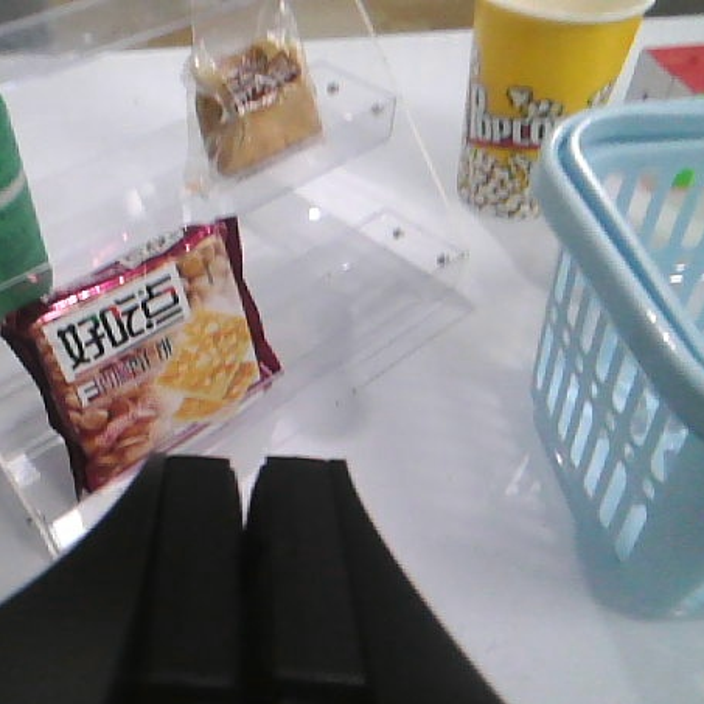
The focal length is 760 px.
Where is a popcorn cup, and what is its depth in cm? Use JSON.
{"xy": [549, 58], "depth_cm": 51.6}
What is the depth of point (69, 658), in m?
0.07
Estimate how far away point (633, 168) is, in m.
0.40
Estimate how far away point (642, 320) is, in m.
0.28
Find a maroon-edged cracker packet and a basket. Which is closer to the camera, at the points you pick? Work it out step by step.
Maroon-edged cracker packet: pixel (142, 353), depth ≈ 41.1 cm
Basket: pixel (639, 365), depth ≈ 28.5 cm
Depths: 28.5 < 41.1
Closer to the camera: basket
